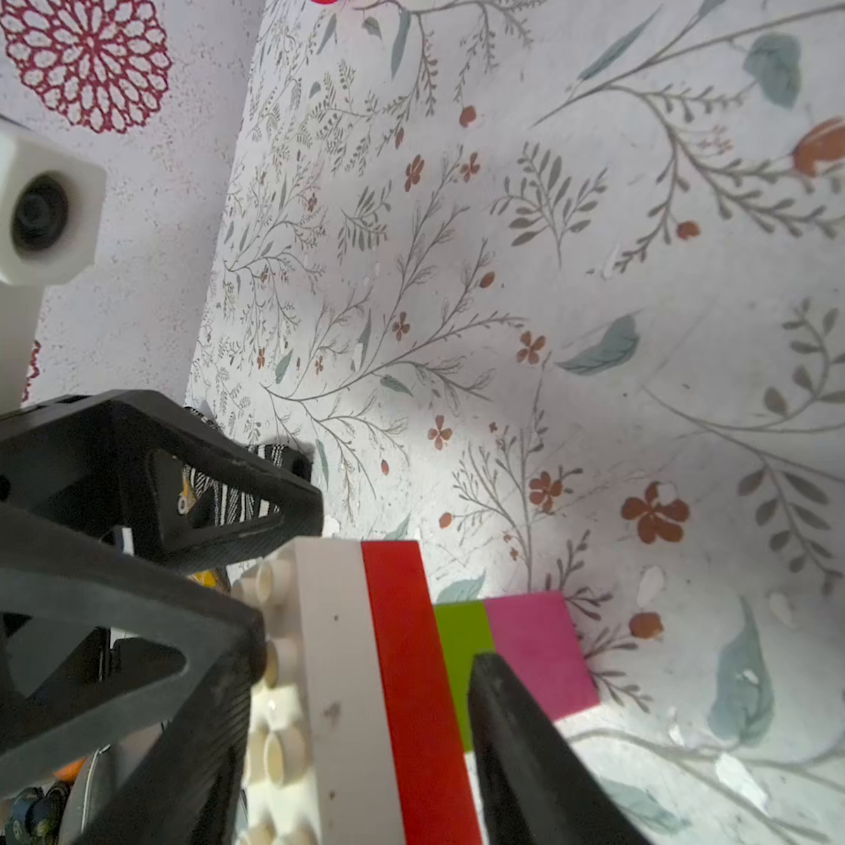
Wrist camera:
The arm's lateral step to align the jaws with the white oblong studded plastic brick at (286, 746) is 0.6 in to the left.
